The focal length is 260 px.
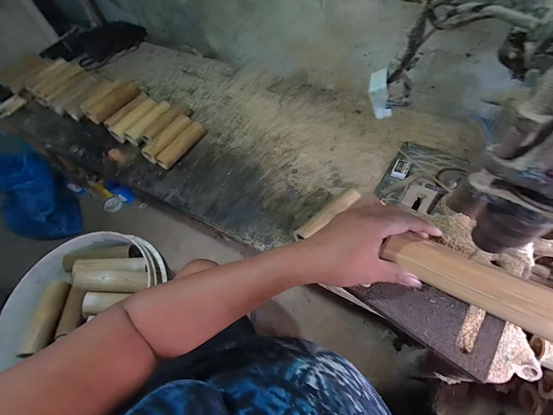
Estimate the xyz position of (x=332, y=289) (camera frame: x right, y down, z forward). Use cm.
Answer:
(12.5, 18.2, 58.5)

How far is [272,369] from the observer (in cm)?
34.7

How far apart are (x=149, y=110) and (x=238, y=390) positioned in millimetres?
880

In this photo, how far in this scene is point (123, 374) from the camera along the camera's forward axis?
0.24 metres

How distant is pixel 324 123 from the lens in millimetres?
870

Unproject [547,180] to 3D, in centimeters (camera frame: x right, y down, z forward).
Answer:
(15.9, -1.6, 15.3)

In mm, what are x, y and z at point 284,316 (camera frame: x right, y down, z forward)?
(31, 423, 1015)

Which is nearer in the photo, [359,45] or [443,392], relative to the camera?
[443,392]

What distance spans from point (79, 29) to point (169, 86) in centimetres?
65.4

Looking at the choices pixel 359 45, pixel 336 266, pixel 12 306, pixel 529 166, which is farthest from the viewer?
pixel 359 45

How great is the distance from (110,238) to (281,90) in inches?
30.34

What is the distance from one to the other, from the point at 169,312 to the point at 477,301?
336mm

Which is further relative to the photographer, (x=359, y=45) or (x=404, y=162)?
(x=359, y=45)

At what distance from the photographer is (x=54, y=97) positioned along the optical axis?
0.94 m

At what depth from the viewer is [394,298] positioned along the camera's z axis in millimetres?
303

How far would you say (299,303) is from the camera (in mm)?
1043

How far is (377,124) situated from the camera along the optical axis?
841 mm

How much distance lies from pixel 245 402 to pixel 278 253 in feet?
0.56

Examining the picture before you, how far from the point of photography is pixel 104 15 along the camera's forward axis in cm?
128.1

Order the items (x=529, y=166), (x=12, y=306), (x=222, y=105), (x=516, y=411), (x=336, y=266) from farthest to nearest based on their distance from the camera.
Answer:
(x=222, y=105)
(x=12, y=306)
(x=516, y=411)
(x=336, y=266)
(x=529, y=166)

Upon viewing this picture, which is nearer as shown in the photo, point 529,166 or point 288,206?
point 529,166

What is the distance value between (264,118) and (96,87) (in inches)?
23.41

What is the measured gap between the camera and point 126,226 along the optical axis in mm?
1396
